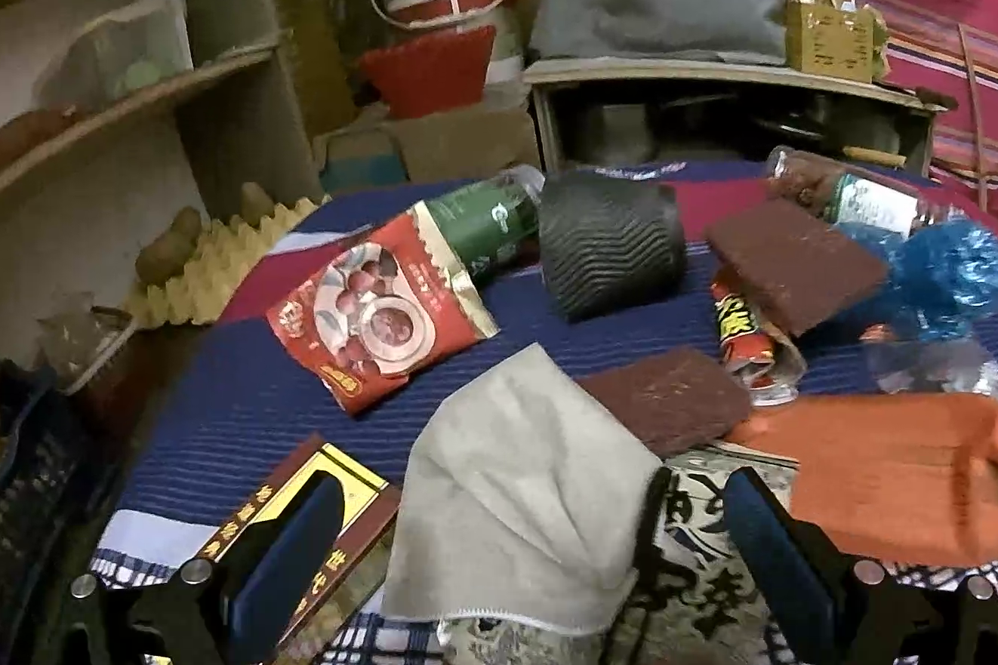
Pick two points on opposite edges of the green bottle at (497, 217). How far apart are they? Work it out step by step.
Actual size: about 5.3 cm
Endpoints: (478, 181), (518, 256)
Apparent size = sqrt((518 - 478)^2 + (256 - 181)^2) = 85 px
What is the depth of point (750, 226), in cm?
21.1
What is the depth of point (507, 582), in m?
0.123
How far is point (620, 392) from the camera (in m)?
0.180
